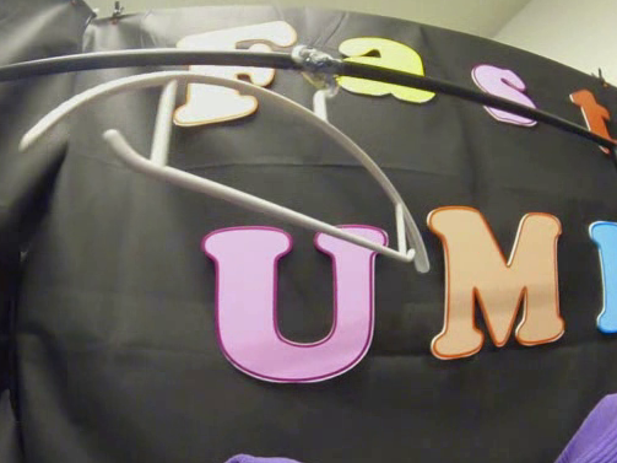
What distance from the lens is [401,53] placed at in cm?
82.8

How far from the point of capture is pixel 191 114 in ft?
2.327

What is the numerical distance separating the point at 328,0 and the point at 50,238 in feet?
6.120

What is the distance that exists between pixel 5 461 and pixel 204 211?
0.583 meters

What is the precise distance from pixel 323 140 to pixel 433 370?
0.496 meters

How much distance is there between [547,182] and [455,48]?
460 millimetres

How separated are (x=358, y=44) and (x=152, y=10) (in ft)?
1.879

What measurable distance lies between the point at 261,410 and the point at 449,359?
326 millimetres

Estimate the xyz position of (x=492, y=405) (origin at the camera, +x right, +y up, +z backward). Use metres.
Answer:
(0.345, -0.337, -0.588)

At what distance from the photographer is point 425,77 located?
0.330 meters

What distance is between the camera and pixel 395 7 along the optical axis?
1726mm

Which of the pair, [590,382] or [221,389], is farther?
[590,382]

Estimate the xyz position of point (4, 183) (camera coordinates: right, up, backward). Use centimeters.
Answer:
(-45.5, 10.5, -46.5)

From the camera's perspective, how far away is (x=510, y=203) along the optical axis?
0.708 m

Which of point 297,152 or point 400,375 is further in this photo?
point 297,152

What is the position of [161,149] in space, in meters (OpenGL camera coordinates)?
(-0.069, 0.047, -0.177)

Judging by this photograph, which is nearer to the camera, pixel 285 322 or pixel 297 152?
pixel 285 322

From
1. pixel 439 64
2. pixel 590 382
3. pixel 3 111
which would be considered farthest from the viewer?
pixel 439 64

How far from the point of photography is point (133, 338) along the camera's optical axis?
0.530m

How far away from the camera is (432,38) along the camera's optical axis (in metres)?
0.890

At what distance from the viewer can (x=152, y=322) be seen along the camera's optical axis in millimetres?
548

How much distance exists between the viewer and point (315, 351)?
1.882 ft

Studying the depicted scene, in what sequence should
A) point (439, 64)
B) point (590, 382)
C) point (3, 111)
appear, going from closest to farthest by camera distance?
point (3, 111) < point (590, 382) < point (439, 64)
